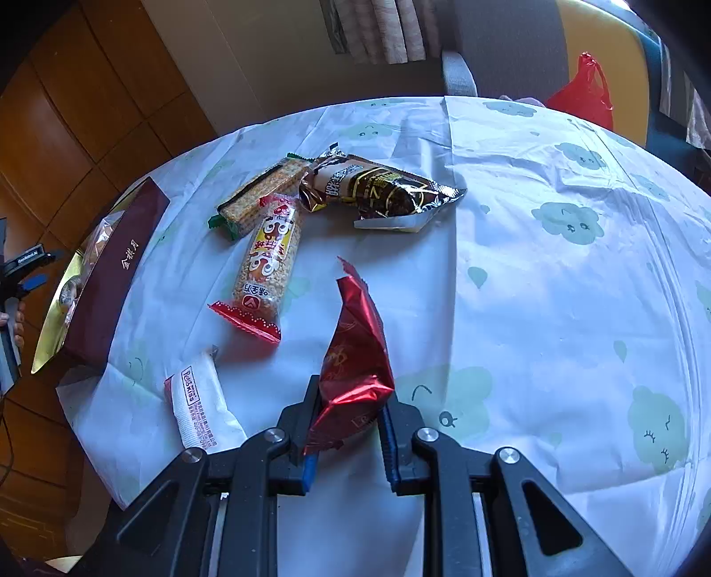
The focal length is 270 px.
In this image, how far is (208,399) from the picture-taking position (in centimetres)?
12.6

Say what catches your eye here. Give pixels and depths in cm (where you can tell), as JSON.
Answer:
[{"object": "cracker pack", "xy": [262, 191]}, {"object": "dark brown packet", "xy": [382, 191], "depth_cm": 16.2}, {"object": "white packet", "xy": [200, 404], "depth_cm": 12.4}, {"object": "red plastic bag", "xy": [582, 93]}, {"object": "rice bar", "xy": [267, 262], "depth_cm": 15.5}, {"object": "red foil packet", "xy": [356, 355], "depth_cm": 8.6}]

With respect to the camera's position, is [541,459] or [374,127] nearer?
[541,459]

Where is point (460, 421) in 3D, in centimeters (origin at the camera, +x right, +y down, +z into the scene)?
(4.8, 4.9, 10.6)

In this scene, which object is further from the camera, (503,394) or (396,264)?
(396,264)

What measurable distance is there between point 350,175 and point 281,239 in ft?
0.21

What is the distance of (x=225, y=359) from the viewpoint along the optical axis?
0.500 feet

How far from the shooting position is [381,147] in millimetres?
232

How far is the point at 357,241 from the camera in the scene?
0.573ft

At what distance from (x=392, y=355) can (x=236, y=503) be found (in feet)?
0.32

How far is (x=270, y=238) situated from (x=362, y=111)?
0.853 ft

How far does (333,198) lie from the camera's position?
0.576 feet

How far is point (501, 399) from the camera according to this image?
10.5 cm

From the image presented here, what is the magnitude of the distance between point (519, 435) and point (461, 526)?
0.07 meters

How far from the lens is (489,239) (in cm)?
14.9

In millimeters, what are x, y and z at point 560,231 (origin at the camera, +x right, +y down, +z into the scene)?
(143, -53, 140)

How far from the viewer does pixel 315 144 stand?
26.6cm

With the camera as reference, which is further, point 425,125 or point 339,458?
point 425,125
